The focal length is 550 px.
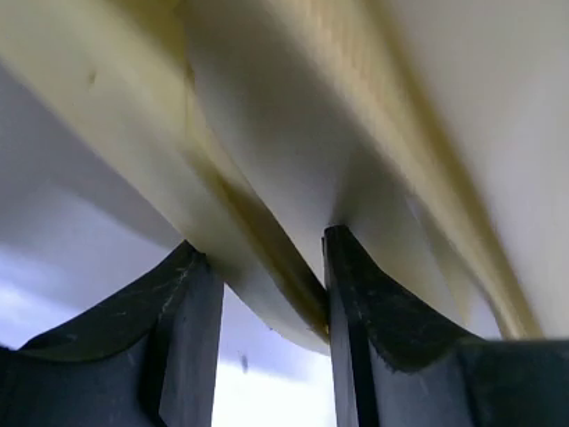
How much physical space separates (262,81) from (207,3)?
2.2 cm

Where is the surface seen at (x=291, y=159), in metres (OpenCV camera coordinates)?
(0.001, -0.014, 0.136)

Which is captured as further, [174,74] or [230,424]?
[230,424]

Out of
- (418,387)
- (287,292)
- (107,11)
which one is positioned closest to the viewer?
(418,387)

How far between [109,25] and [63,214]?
0.067 m

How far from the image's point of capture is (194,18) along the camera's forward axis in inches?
4.08

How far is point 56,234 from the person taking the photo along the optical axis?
142 millimetres

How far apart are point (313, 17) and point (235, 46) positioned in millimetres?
17

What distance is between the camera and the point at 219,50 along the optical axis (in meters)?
0.110

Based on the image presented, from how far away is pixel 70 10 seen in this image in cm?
8.5

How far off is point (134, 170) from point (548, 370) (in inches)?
3.44

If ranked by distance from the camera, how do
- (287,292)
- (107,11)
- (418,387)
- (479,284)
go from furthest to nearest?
(479,284) > (287,292) > (107,11) > (418,387)

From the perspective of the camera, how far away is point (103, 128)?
3.93 inches

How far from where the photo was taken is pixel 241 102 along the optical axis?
0.121 m

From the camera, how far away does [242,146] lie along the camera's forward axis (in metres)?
0.132

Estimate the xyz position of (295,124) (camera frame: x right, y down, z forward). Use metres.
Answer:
(0.002, -0.021, 0.127)

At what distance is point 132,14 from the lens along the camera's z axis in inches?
3.61

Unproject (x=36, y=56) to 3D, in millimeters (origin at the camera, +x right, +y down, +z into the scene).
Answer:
(-43, -27, 93)

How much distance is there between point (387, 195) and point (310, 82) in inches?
1.72

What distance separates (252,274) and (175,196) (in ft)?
0.092

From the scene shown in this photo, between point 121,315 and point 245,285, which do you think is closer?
point 121,315

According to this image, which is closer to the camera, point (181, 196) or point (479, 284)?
point (181, 196)

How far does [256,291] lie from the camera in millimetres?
132
